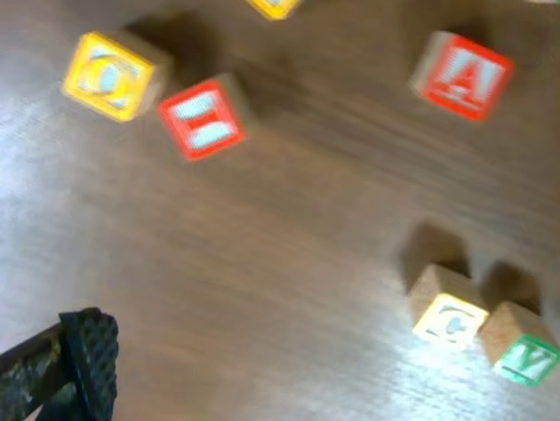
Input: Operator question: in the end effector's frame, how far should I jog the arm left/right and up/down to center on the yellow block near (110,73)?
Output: Left: 10.0 cm, up: 2.4 cm
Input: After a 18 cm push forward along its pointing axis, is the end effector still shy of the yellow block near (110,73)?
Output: No
